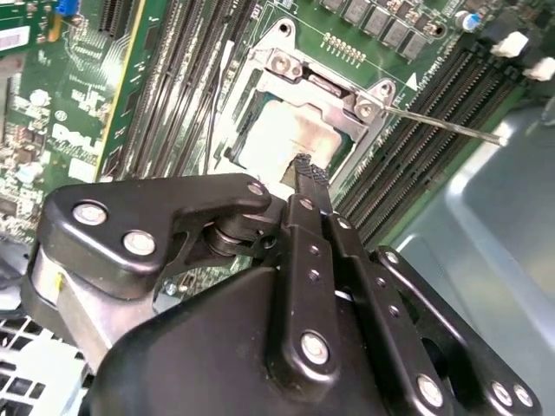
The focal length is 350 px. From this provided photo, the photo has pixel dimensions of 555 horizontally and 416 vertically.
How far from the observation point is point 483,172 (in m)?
0.18

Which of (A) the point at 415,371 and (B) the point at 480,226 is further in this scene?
(B) the point at 480,226

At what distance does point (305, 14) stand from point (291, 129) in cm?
5.1

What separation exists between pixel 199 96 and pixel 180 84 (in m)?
0.01

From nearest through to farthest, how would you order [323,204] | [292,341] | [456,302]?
[292,341]
[323,204]
[456,302]

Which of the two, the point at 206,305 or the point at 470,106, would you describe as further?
the point at 470,106

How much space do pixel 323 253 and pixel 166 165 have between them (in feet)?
0.40

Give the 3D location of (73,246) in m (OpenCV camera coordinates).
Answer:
(-0.039, 0.008, 0.065)

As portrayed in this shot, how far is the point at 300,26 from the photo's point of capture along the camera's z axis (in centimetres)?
15.1

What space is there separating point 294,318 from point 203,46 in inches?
5.25

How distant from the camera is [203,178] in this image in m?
0.10

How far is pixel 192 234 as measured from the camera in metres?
0.10

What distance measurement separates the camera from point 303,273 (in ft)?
0.27

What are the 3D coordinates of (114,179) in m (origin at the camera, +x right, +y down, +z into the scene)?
(-0.085, -0.014, 0.181)

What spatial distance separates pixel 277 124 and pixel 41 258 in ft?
0.40

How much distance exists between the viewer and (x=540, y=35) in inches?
6.03

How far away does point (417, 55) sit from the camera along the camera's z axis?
0.16 meters

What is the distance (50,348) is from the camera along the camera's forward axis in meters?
0.24

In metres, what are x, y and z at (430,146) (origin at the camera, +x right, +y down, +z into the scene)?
(0.081, -0.032, 0.180)

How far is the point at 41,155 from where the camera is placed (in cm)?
18.6

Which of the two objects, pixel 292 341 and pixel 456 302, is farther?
pixel 456 302

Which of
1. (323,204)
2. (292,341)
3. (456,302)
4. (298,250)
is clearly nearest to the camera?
(292,341)

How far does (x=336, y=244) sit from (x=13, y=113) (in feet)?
0.58
